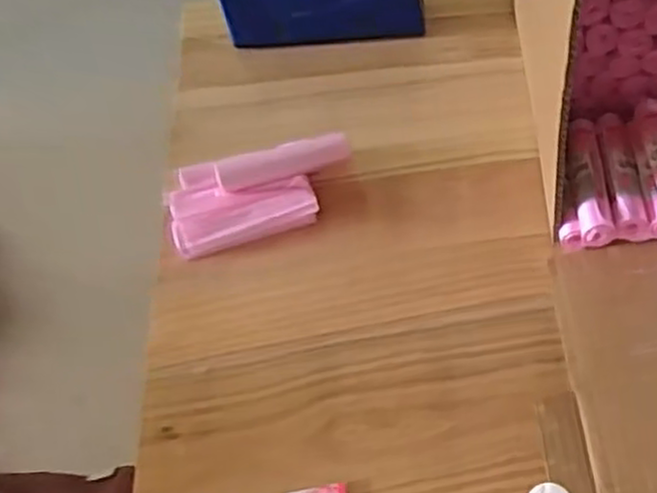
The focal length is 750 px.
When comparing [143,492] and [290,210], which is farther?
[290,210]

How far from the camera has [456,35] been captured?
852mm

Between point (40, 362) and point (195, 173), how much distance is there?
0.228m

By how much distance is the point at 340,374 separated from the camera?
61.7 cm

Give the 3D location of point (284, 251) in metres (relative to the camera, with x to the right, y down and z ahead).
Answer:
(-0.033, 0.007, 0.707)

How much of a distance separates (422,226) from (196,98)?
267mm

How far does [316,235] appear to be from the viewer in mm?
714

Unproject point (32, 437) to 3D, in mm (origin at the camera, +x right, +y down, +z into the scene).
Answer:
(-253, 175, 737)

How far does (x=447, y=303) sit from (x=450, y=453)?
154 millimetres

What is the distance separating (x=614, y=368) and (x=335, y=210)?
11.85 inches

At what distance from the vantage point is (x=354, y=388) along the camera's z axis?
1.979 feet

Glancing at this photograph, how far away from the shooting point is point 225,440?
58.8cm

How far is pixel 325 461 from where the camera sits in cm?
56.1

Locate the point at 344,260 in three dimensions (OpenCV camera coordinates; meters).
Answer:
(0.018, 0.015, 0.702)

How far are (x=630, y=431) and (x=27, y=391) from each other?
54.3cm

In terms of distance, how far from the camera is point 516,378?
1.883 feet

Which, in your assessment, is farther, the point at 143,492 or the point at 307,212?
the point at 307,212

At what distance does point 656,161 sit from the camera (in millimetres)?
585

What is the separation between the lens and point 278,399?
2.004ft

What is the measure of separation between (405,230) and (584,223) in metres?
0.176
